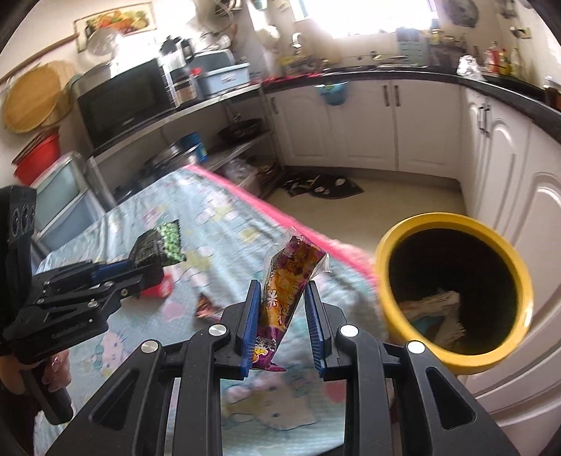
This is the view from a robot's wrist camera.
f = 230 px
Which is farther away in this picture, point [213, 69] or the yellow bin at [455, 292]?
The farther one is point [213, 69].
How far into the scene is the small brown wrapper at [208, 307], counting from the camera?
Its depth is about 9.3 inches.
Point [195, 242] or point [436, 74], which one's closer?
Point [195, 242] is the nearer one.
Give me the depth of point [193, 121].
The camera is 54.2 inches from point [193, 121].
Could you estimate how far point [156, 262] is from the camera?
Close to 6.1 inches.
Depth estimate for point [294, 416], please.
Estimated at 6.8 inches.
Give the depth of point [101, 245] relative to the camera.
I'd say 18.3 inches.
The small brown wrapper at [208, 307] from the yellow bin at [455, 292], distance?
Around 16.3 inches, point to point.
